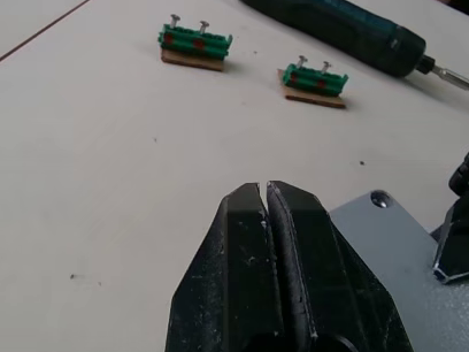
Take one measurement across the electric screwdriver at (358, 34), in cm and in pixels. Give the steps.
Actual size ≈ 3.5 cm
Edge pixels: (349, 53), (369, 13)
Apparent size = √((369 - 349)² + (53 - 13)²) = 45 px
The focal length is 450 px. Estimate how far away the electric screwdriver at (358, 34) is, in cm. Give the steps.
Distance from the camera = focal length · actual size / apparent size = 450 · 3.5 / 45 = 35.0 cm
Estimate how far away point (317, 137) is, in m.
0.294
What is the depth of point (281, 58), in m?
0.344
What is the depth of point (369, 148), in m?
0.304
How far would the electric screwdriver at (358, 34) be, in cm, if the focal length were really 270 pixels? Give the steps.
Distance from the camera = focal length · actual size / apparent size = 270 · 3.5 / 45 = 21.0 cm
